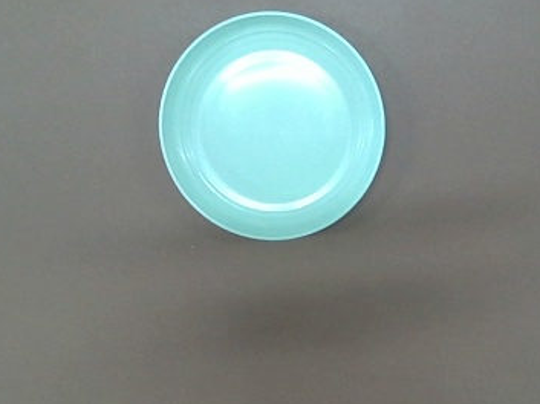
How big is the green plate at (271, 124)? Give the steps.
Physical span ≈ 19.7 cm
Edges: (272, 13), (272, 241)
Span in the image = 241 - 13 = 228 px
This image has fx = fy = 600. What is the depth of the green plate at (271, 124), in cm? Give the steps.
Distance from the camera = focal length · physical span / span in the image = 600 · 19.7 / 228 = 51.8 cm
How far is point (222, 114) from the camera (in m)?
0.534
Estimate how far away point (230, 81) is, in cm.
52.8
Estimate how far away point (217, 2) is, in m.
0.521
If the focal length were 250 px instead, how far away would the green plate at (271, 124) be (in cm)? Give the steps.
Distance from the camera = focal length · physical span / span in the image = 250 · 19.7 / 228 = 21.6 cm
